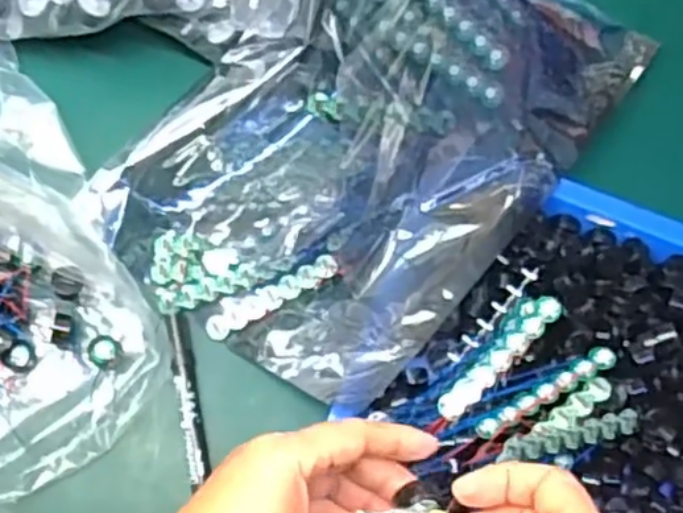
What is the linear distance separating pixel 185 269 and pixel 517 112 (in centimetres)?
23.8

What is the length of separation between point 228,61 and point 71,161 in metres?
0.121

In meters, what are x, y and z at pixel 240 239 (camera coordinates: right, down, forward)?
(-0.068, -0.010, 0.558)

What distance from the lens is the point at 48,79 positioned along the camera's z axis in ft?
1.975

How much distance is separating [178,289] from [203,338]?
0.036 metres

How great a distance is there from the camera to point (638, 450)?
53.4 cm

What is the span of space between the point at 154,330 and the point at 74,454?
0.095 meters

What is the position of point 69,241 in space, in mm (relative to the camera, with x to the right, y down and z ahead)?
(-181, -9, 552)

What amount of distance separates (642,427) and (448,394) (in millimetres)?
118

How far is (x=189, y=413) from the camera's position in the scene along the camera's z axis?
52.5cm

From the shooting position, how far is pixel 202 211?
0.567 m

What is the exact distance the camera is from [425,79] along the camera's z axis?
0.574 m

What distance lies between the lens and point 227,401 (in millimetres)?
546

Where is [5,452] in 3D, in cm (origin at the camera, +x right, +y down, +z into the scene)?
(-21.6, 12.6, 51.4)

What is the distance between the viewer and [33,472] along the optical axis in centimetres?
50.7

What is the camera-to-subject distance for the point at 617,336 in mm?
535

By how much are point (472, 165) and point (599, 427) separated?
7.21 inches

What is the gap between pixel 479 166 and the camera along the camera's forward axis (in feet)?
1.843
